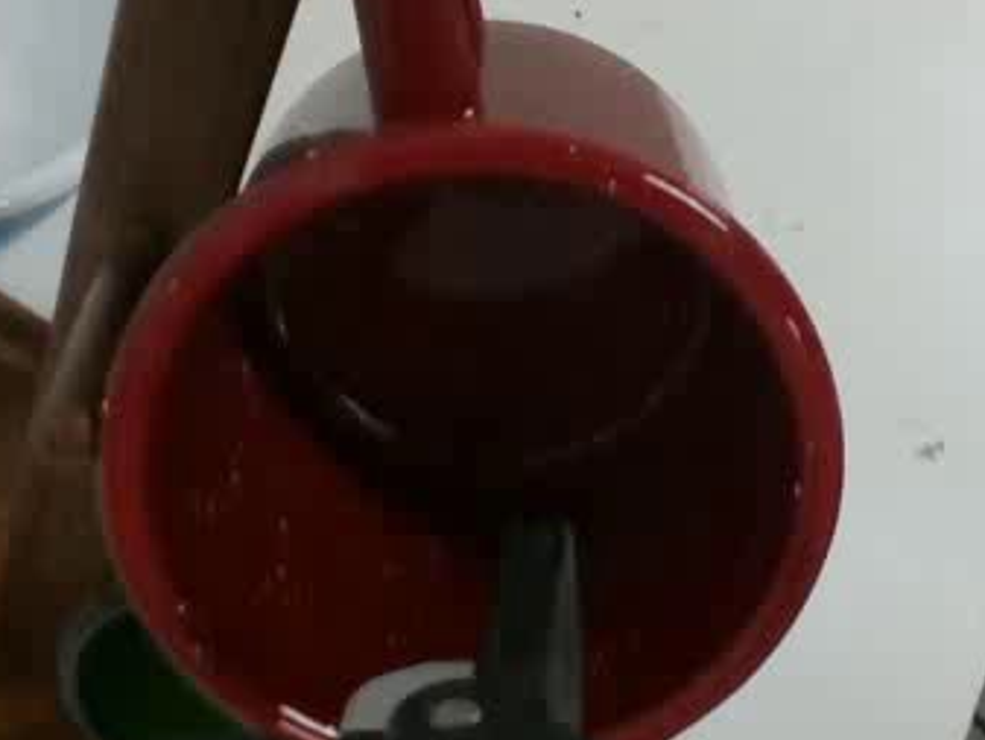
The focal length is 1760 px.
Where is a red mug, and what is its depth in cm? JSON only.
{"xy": [504, 282], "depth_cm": 31.8}
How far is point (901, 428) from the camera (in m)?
0.583
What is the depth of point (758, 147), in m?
0.625
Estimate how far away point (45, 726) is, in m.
0.411
